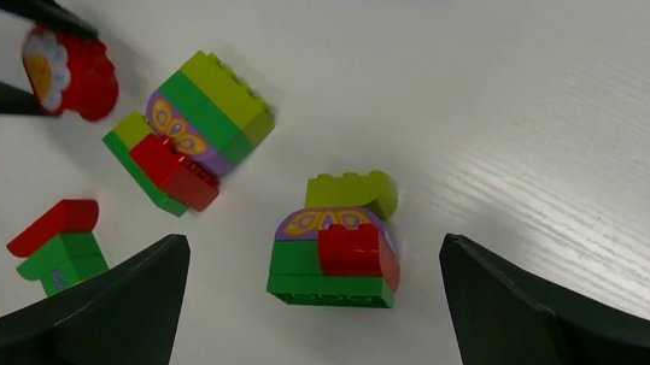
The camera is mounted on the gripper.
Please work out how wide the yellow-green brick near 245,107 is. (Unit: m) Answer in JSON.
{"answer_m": 0.023}

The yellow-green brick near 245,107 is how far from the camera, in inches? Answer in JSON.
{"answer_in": 11.5}

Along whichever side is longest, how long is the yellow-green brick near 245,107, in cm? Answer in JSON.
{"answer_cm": 6.9}

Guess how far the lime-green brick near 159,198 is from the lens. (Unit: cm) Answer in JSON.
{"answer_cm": 28.3}

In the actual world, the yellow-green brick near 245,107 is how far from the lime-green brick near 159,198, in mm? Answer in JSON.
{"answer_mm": 75}

